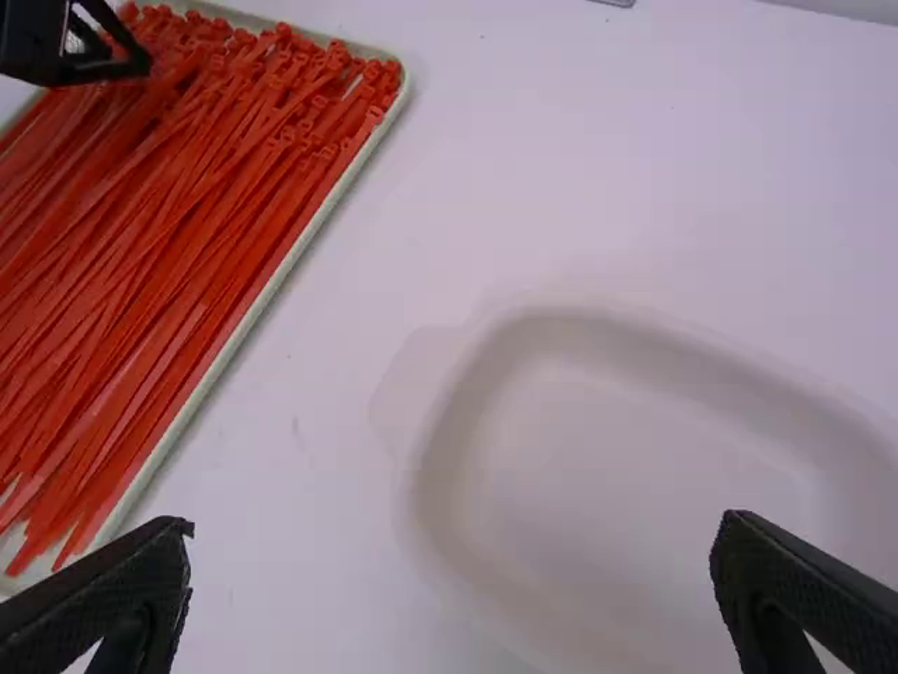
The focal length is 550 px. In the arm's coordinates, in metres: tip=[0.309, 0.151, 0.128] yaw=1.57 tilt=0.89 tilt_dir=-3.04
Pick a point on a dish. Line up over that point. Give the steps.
Dish: pixel (633, 478)
Spot straight below the gripper: (503, 574)
Error right in the image ≈ 0.060 m
Error up in the image ≈ 0.039 m
Image right, in the arm's axes = (cos(yaw), sin(yaw)) = (cos(1.57), sin(1.57)) = (0.001, 1.000)
Image up, in the arm's axes = (-sin(yaw), cos(yaw)) = (-1.000, 0.001)
Move = error right * image right + error up * image up = 0.060 * (0.001, 1.000) + 0.039 * (-1.000, 0.001) = (-0.039, 0.060) m
Goal = tip + move = (0.309, 0.151) + (-0.039, 0.060) = (0.270, 0.211) m
Length of the move = sqrt((-0.039)^2 + 0.060^2) = 0.072 m
Lined up to begin with (within 0.02 m)? 0.072 >= 0.02, so no
